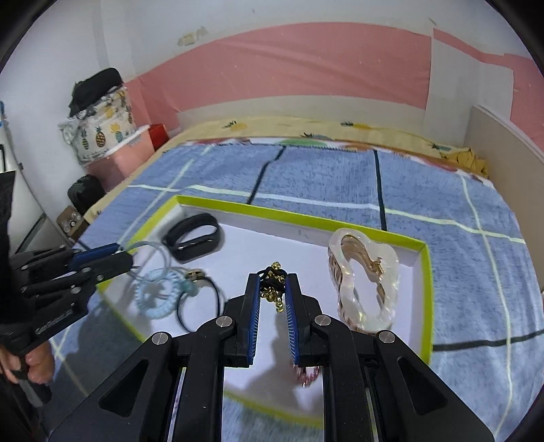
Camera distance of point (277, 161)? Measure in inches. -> 12.1in
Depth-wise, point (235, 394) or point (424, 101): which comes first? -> point (235, 394)
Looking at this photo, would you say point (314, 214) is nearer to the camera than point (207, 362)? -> no
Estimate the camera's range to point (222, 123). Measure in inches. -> 50.8in
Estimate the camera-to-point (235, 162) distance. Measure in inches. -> 13.1in
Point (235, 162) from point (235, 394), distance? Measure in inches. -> 12.5in
